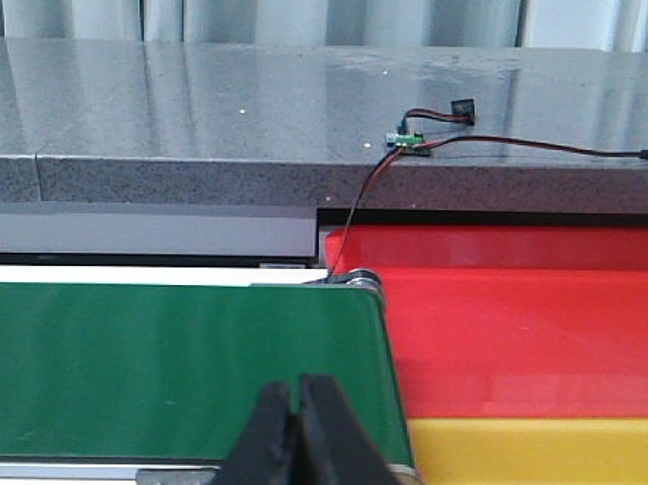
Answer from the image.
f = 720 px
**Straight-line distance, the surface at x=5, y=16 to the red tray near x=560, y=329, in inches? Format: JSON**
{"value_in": 37.2}

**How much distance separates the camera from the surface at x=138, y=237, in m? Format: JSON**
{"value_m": 0.596}

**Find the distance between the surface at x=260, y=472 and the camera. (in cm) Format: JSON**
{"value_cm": 8.4}

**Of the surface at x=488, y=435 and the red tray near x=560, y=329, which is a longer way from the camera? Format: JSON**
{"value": "red tray near x=560, y=329"}

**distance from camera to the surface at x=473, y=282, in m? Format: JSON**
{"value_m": 0.589}

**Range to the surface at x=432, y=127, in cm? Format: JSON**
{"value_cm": 65.3}

